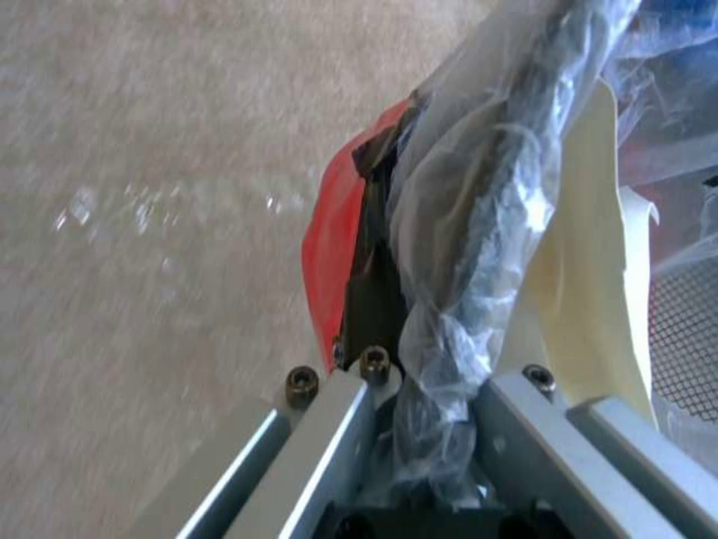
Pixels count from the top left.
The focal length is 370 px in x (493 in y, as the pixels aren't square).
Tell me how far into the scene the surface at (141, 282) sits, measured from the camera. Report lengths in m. I'd estimate 0.352 m.
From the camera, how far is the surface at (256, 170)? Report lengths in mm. That's 446 mm.
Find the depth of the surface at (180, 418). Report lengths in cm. Its depth is about 34.6 cm.
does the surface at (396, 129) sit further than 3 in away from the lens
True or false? true
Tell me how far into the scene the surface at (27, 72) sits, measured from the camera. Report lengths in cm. The depth is 33.5 cm.
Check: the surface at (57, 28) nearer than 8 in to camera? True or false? false
